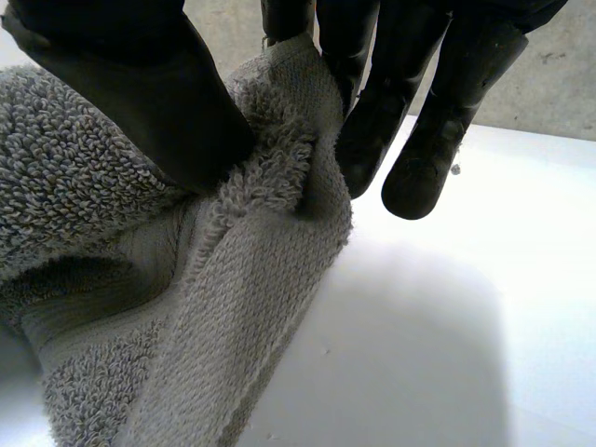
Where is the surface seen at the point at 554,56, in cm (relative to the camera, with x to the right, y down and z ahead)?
(36.7, -23.2, 51.4)

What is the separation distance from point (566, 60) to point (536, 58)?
36 millimetres

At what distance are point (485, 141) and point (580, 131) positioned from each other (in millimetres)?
148

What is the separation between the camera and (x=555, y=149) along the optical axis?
1.674 ft

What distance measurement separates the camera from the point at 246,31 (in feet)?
2.275

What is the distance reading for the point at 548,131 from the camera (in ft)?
1.814

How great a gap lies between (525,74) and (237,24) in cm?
50.2

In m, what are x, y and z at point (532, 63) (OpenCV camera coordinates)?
(0.345, -0.228, 0.528)

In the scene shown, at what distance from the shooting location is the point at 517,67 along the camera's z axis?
0.537 metres

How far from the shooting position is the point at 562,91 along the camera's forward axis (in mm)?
526

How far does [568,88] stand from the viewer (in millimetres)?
522

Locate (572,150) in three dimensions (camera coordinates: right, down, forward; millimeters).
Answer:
(388, -98, 508)

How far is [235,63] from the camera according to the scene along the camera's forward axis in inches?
28.92

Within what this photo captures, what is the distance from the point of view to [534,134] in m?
0.549

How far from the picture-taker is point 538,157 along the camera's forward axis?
0.489m
